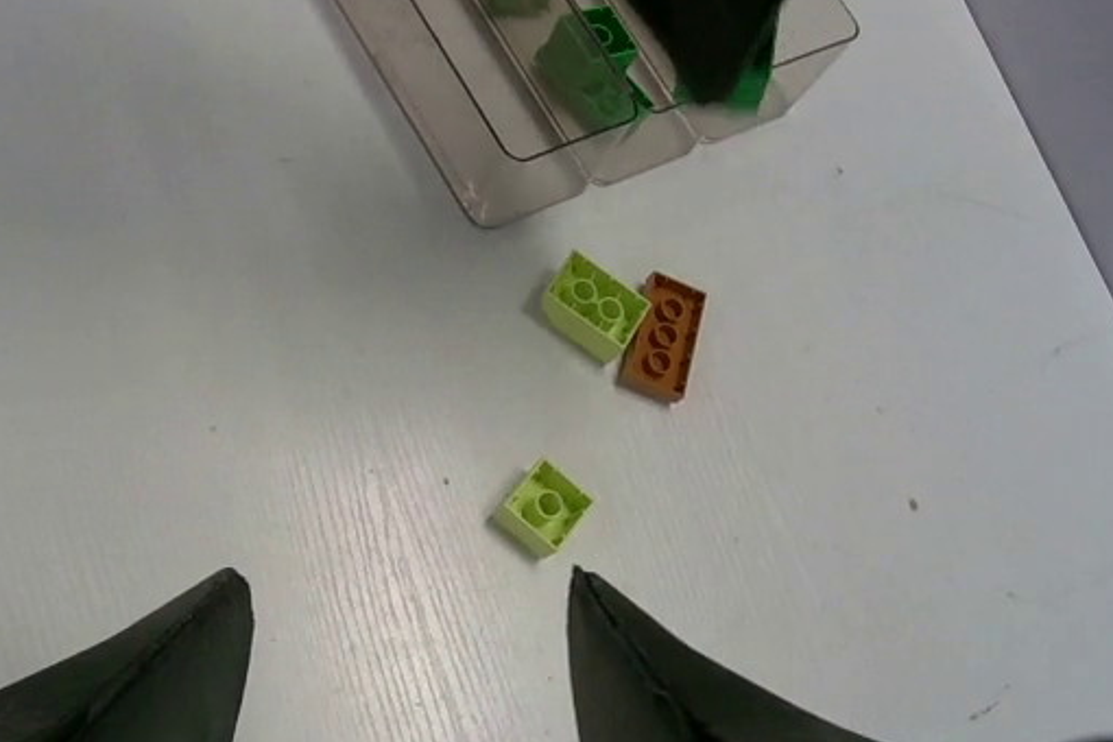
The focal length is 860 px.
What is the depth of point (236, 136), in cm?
41.8
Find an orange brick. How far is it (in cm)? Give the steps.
Position in the image: (664, 348)
Edges: (639, 330), (695, 348)
Size in the image = √((695 - 639)² + (348 - 330)²) = 59 px
Actual size ≈ 3.0 cm
Depth = focal length · actual size / size in the image = 860 · 3.0 / 59 = 43.7 cm
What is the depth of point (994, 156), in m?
0.548
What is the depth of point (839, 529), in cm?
44.5
